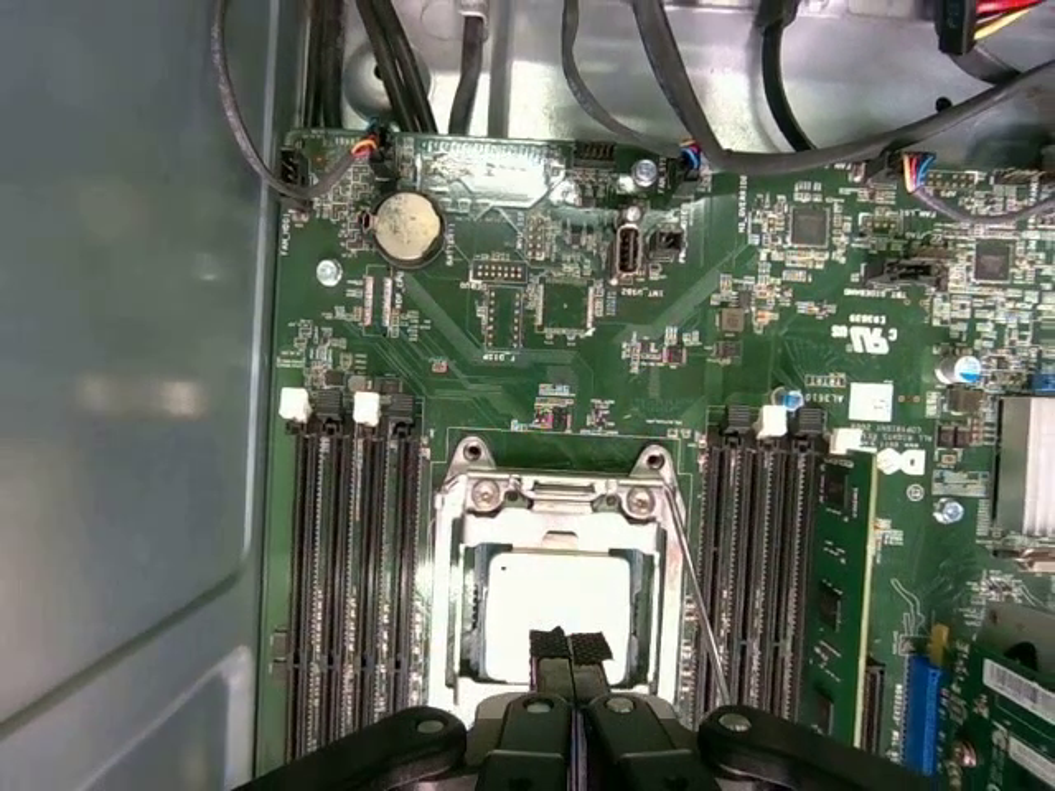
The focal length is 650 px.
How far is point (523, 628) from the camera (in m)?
0.191
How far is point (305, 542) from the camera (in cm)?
19.5
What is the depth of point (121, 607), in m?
0.132
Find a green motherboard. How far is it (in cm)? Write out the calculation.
Location: (815, 341)
Opposite edges: (271, 453), (997, 454)
Span in the image = sqrt((997 - 271)**2 + (454 - 453)**2) = 726 px
Real span ~ 22.5 cm
Distance = focal length * real span / span in the image = 650 * 22.5 / 726 = 20.1 cm
